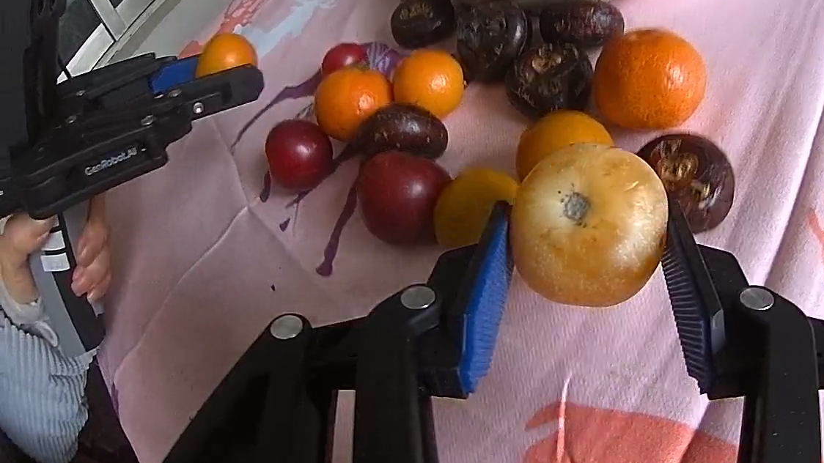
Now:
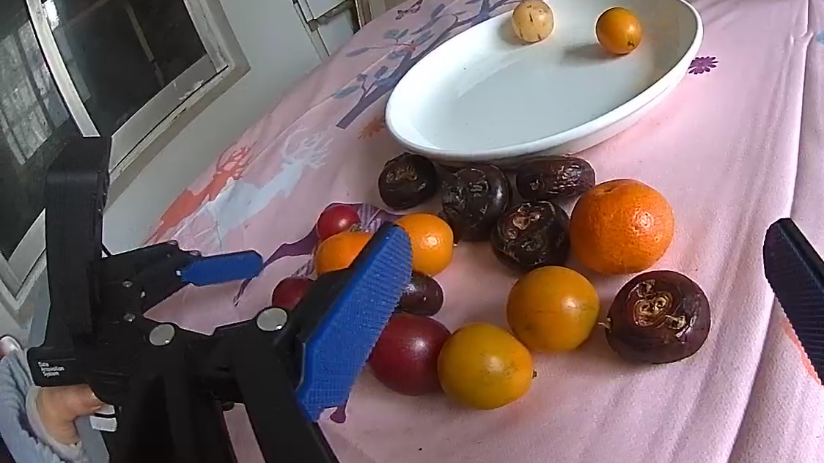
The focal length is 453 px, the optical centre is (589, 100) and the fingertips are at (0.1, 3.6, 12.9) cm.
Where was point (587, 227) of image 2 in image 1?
[615, 72]
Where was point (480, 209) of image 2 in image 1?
[495, 49]
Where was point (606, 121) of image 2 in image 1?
out of view
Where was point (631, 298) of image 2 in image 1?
[654, 157]
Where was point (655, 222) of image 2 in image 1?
[688, 77]
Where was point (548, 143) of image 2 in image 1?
out of view
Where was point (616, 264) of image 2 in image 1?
[640, 118]
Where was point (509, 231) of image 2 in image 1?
[527, 72]
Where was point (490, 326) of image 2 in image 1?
[496, 174]
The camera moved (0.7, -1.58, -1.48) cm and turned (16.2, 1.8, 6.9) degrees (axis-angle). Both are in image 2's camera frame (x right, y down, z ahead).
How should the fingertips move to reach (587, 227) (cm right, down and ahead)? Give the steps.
Match in image 1: (615, 72)
Lens distortion: too large to triangulate
Depth ≈ 18.7 cm
Right of the camera ≈ -0.1 cm
Down from the camera ≈ 5.4 cm
Offset = (right, down, depth) - fingertips = (-0.1, 5.4, 18.7) - (0.1, 3.6, 12.9) = (-0.2, 1.8, 5.8) cm
Between the fingers? no
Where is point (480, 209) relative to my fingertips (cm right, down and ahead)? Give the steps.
Match in image 1: (495, 49)
Lens distortion: too large to triangulate
Depth ≈ 23.5 cm
Right of the camera ≈ -5.9 cm
Down from the camera ≈ 5.9 cm
Offset = (right, down, depth) - fingertips = (-5.9, 5.9, 23.5) - (0.1, 3.6, 12.9) = (-6.0, 2.3, 10.6) cm
Between the fingers? no
